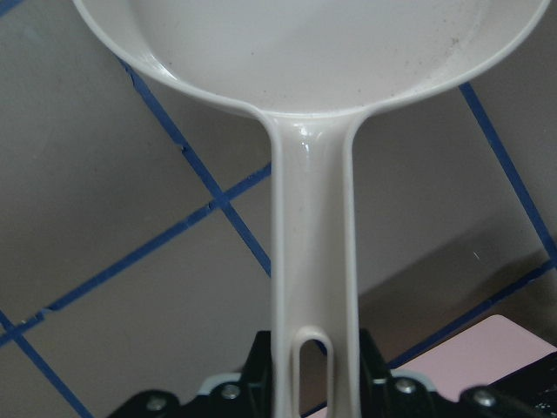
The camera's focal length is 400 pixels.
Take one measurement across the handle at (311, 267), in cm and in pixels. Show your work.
Real size: about 2.9 cm
Edges: (272, 268), (355, 266)
Apparent size = sqrt((355 - 272)^2 + (268 - 266)^2) = 83 px
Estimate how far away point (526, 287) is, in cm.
38.6
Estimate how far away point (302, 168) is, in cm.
15.7
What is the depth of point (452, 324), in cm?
39.2
